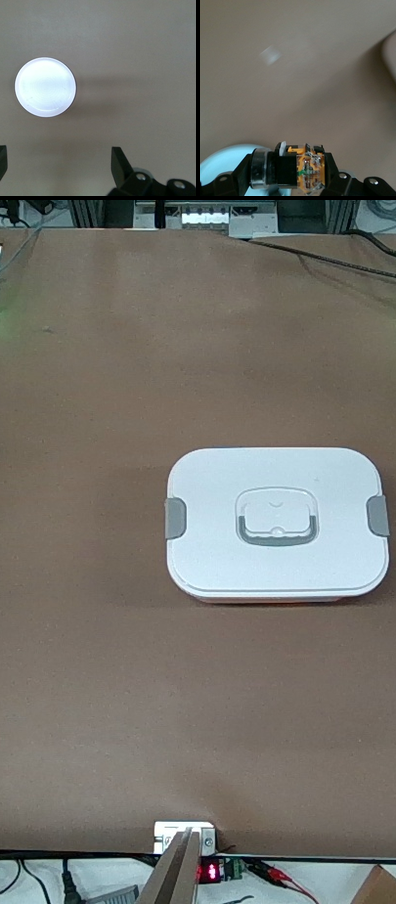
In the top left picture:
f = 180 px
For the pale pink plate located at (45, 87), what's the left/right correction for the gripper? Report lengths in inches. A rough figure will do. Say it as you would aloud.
Left by three inches.
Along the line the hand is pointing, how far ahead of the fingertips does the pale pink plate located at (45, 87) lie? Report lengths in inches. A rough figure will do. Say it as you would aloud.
Fifteen inches.
